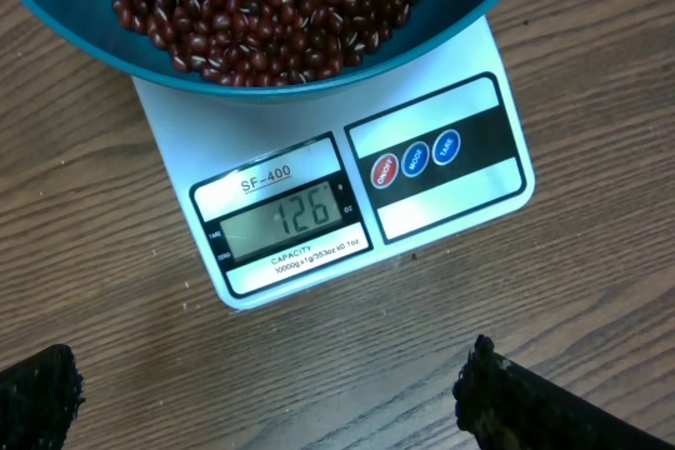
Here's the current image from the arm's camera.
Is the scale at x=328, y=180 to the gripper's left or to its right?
Right

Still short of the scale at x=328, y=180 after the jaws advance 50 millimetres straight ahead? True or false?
True

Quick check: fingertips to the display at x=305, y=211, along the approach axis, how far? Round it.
0.10 metres

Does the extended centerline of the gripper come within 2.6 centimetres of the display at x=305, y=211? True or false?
True

